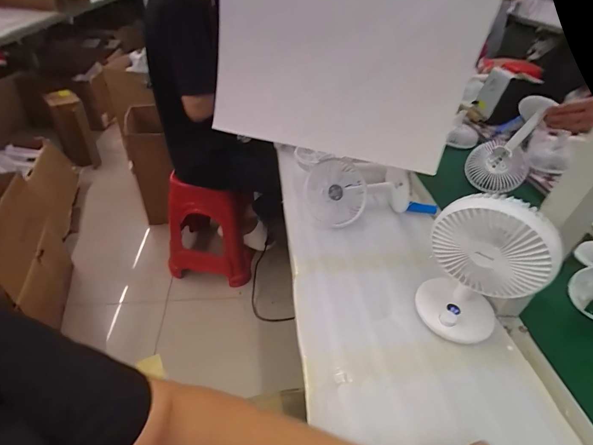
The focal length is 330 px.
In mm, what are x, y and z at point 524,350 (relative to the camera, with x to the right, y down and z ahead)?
(332, 186, 488)

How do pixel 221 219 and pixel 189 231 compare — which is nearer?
pixel 221 219

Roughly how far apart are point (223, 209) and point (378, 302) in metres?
1.026

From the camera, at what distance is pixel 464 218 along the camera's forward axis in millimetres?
388

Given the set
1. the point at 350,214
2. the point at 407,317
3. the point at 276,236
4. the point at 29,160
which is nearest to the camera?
the point at 407,317

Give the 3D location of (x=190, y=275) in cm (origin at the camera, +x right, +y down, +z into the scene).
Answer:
(-52.4, 26.2, 164.5)

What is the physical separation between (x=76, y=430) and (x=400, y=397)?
0.352m

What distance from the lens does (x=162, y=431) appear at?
30.4 centimetres

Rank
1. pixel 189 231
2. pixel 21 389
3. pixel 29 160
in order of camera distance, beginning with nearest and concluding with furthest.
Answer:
1. pixel 21 389
2. pixel 189 231
3. pixel 29 160

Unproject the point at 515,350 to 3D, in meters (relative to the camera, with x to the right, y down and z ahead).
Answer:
(0.309, 0.180, 0.472)

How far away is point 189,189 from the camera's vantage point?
1366mm

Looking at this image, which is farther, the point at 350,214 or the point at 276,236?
the point at 276,236

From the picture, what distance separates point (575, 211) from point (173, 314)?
144.2cm

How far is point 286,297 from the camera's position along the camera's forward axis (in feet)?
5.408

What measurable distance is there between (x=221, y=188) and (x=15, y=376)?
123.7 cm

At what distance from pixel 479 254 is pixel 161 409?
14.71 inches

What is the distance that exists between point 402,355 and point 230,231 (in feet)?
3.778

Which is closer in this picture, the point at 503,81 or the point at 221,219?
the point at 503,81

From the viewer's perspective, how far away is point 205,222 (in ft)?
5.910

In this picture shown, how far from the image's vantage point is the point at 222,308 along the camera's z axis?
147.4 cm

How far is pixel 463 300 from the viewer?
1.651 ft

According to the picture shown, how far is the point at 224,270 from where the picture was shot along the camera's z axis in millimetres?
1592

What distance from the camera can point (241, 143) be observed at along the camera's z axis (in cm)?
128.4
